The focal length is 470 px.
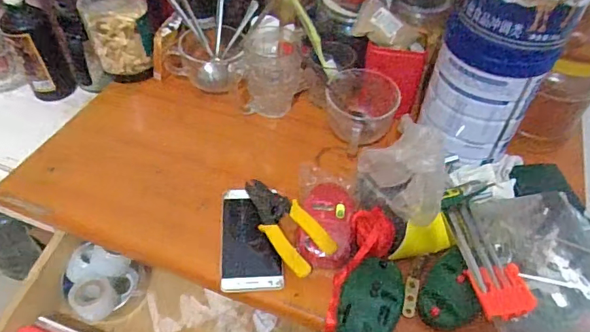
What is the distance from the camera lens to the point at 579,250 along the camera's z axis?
0.498 meters

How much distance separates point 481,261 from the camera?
495 millimetres

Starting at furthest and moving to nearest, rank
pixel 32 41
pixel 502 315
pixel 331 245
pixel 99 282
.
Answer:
1. pixel 32 41
2. pixel 99 282
3. pixel 331 245
4. pixel 502 315

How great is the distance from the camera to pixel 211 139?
69.4cm

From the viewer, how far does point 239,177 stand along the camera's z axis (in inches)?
25.94

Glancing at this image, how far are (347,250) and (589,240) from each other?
0.835 ft

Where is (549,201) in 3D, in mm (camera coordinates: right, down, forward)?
(288, 40, 527)

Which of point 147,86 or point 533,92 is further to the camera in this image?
point 147,86

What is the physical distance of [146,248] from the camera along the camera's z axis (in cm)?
56.3

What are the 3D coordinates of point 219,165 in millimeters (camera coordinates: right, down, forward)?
(-108, -1, 670)

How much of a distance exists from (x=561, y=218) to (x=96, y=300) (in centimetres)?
58.1

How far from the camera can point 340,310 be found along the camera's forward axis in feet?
1.599

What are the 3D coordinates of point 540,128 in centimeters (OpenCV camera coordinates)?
(36.0, -5.5, 68.4)

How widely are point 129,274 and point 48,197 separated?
16.2 cm

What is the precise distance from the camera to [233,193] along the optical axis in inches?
23.35

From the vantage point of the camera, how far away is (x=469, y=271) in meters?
0.486

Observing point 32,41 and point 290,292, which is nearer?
point 290,292

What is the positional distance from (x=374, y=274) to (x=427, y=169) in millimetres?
132

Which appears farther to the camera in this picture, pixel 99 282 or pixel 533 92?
pixel 99 282

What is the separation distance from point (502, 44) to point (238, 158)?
0.375m

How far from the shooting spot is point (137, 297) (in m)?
0.682

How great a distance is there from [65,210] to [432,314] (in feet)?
1.472

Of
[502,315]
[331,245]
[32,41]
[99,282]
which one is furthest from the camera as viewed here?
[32,41]
